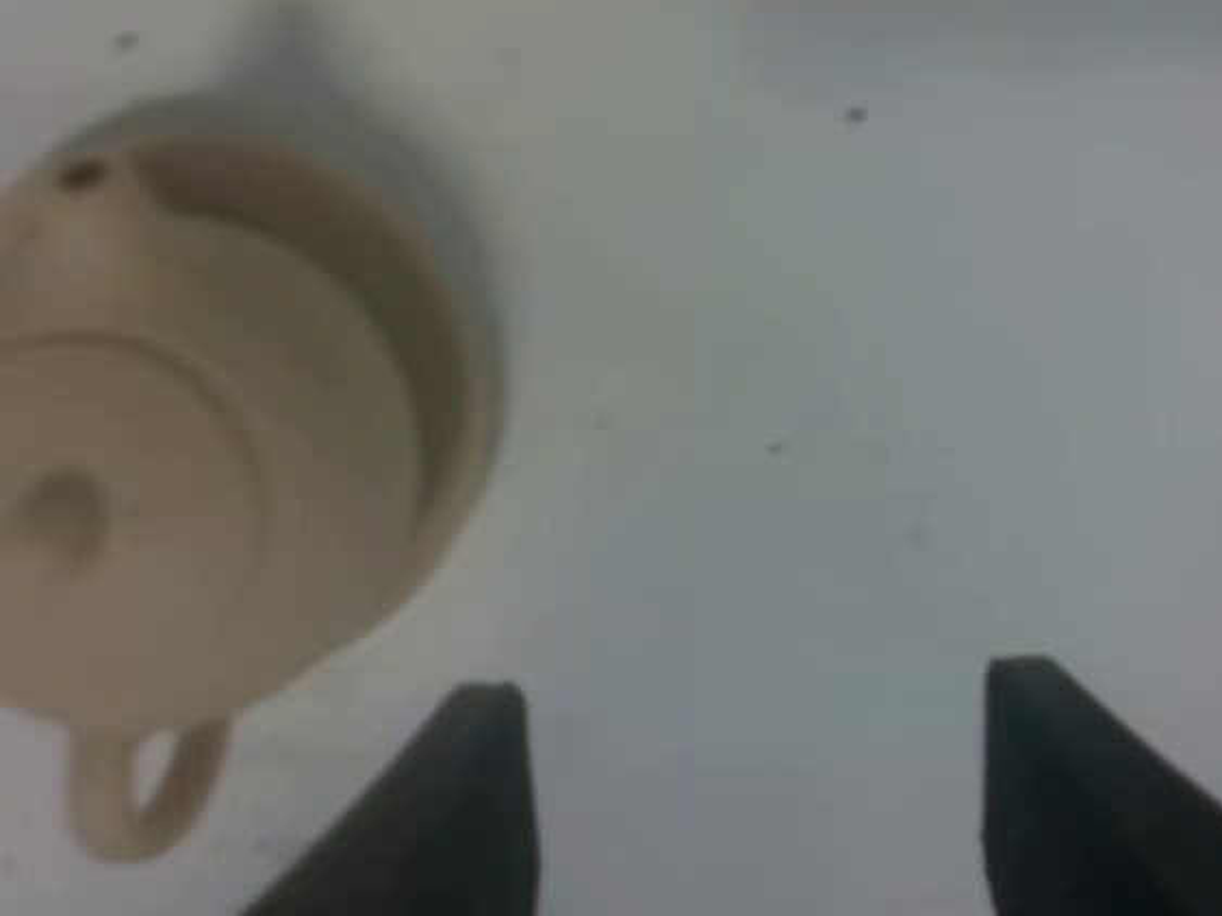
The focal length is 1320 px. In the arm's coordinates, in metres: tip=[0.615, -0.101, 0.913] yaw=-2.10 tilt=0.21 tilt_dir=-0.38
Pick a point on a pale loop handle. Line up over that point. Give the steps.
Pale loop handle: pixel (122, 830)
Going straight down, the gripper lands at: (710, 400)
Offset right in the image ~ -0.125 m
Offset up in the image ~ -0.097 m
Image right, in the arm's axes = (cos(yaw), sin(yaw)) = (cos(-2.10), sin(-2.10)) = (-0.505, -0.863)
Image up, in the arm's axes = (-sin(yaw), cos(yaw)) = (0.863, -0.505)
Move = offset right * image right + offset up * image up = -0.125 * (-0.505, -0.863) + (-0.097) * (0.863, -0.505) = (-0.021, 0.157) m
New position = tip + move = (0.615, -0.101) + (-0.021, 0.157) = (0.594, 0.056) m
Length of the move = sqrt((-0.021)**2 + 0.157**2) = 0.158 m
Lined up before moving (within 0.02 m)? 0.158 >= 0.02, so no
